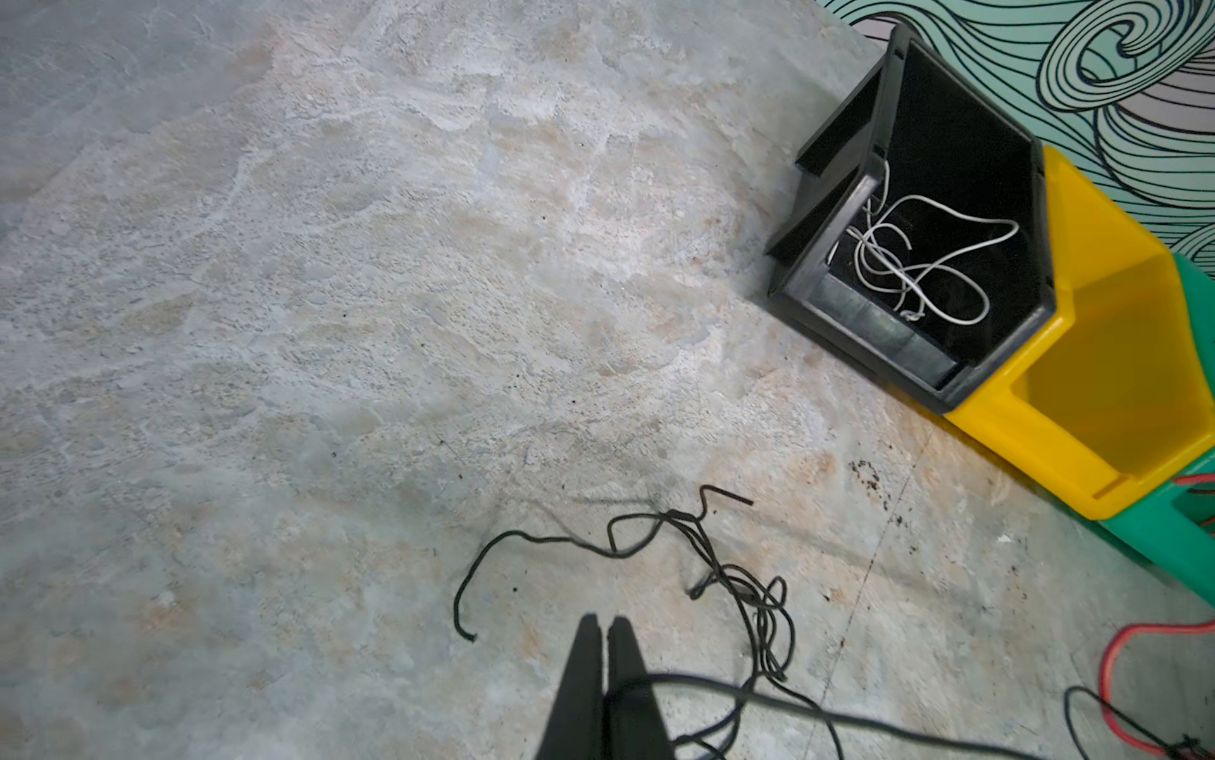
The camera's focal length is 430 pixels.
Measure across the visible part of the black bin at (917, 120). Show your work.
Physical size ≈ 17.0 cm
Opposite edges: (807, 144), (1042, 324)
Apparent size = √((1042 − 807)² + (324 − 144)²) = 296 px
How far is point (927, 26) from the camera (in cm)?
43.3
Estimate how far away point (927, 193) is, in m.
0.309
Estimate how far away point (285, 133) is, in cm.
19.5
